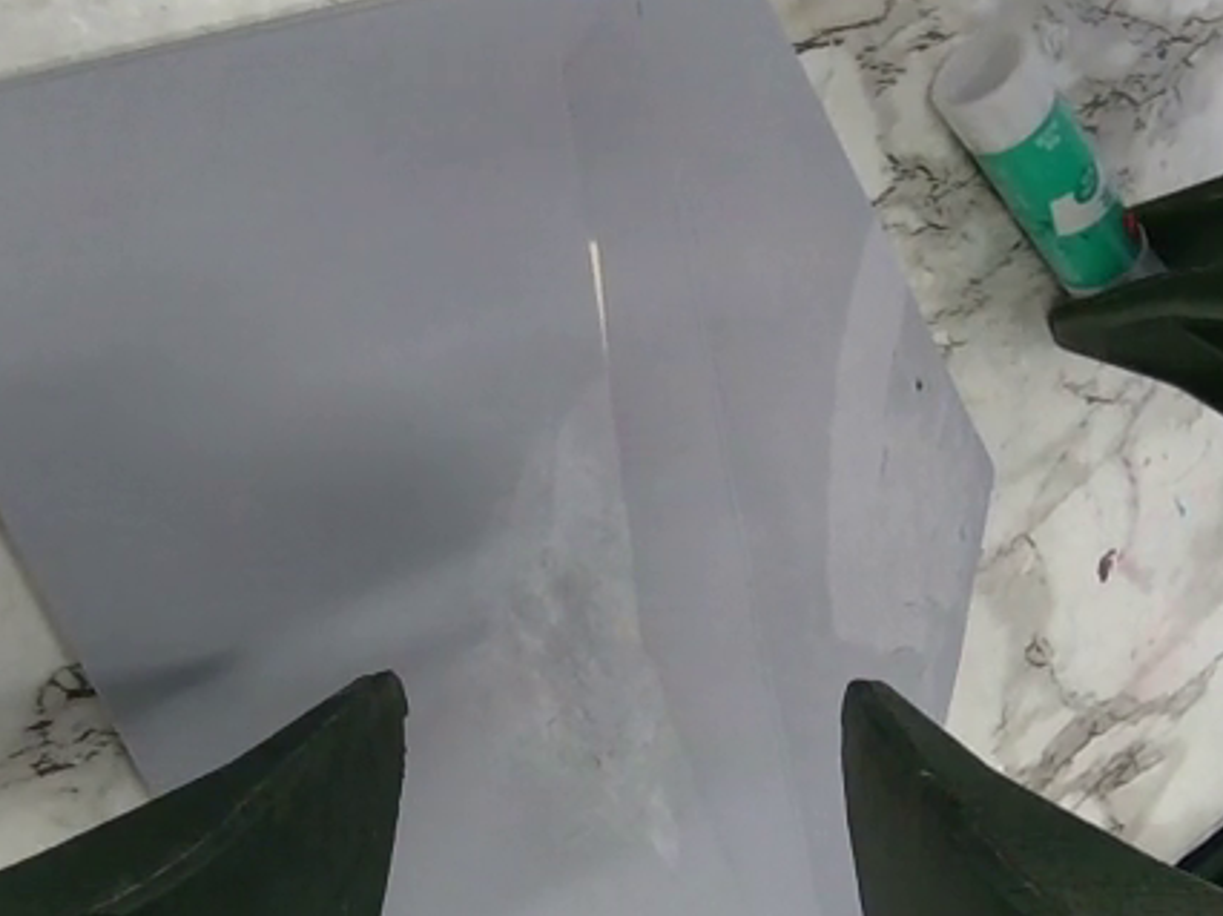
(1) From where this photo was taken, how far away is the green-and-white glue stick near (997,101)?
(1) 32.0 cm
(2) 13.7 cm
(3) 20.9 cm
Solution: 3
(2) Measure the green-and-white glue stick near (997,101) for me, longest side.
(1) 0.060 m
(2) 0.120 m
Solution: 1
